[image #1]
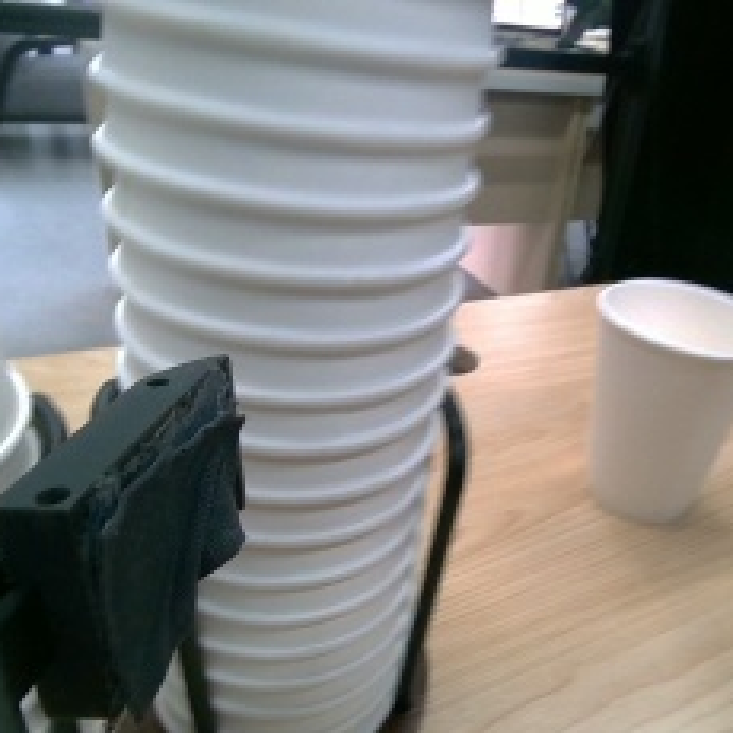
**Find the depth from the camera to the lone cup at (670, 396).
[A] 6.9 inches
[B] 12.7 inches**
[B] 12.7 inches

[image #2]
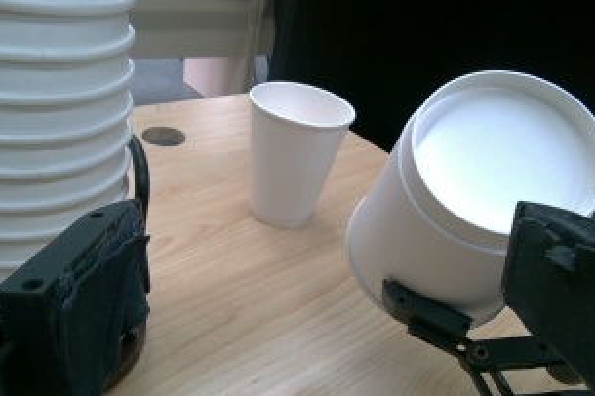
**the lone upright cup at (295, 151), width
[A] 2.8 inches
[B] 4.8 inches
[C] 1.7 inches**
[A] 2.8 inches

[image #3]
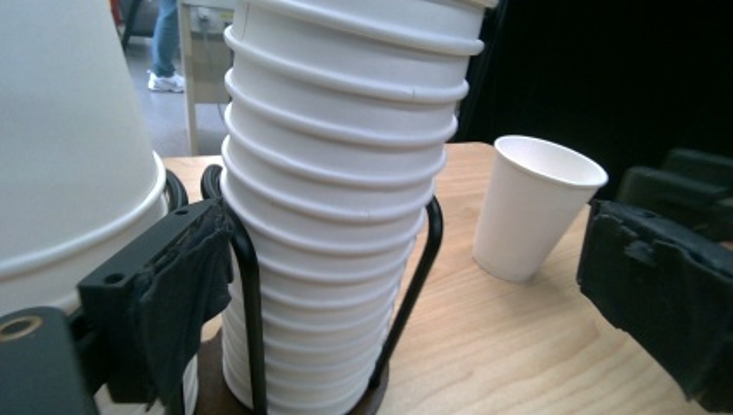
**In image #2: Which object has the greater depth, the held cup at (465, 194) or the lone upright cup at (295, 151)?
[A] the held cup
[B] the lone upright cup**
[B] the lone upright cup

